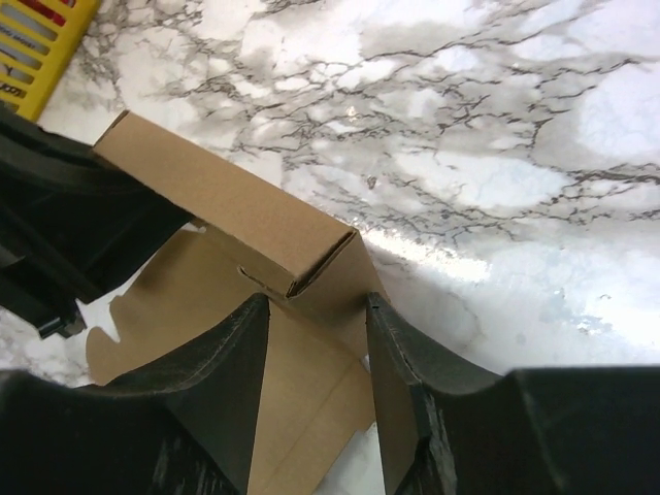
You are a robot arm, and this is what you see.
Point (260, 146) and point (619, 185) differ in depth, and the closer of them is point (619, 185).
Along the optical axis, point (153, 120) is offset behind point (562, 285) by 13.6 cm.
Measured from the camera, point (160, 20) is 31.5 cm away.
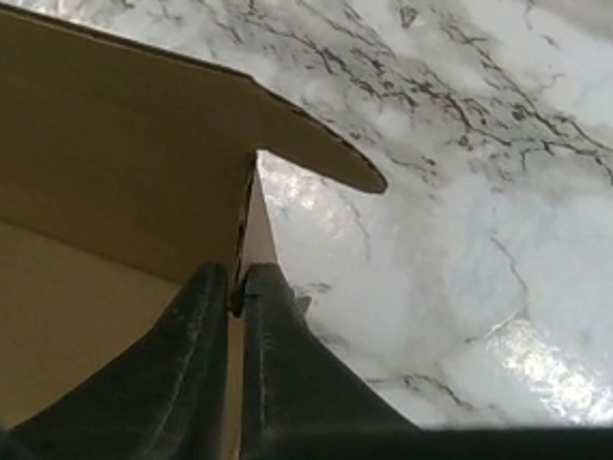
Point (11, 82) and point (76, 321) differ in depth, and the closer of them is point (11, 82).
Along the optical axis, point (579, 403) is offset behind point (244, 147) by 8.1 cm.
Measured from the camera, point (495, 265) is 22.6 cm away.
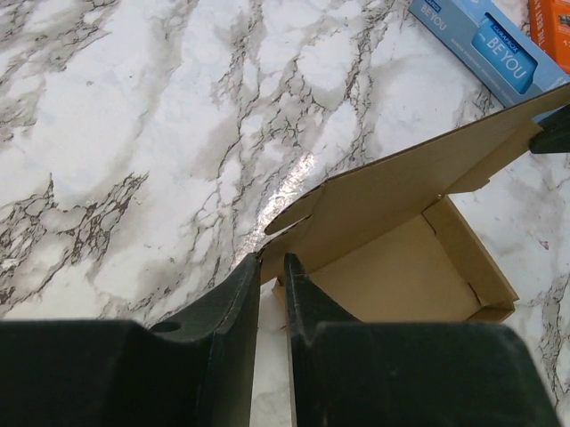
Point (358, 380) and point (92, 66) differ in depth, and the closer of them is point (358, 380).
Along the optical axis, point (133, 27) is offset behind point (126, 274) by 5.4 cm.
Measured from the camera, point (484, 295) is 23.6 cm away.
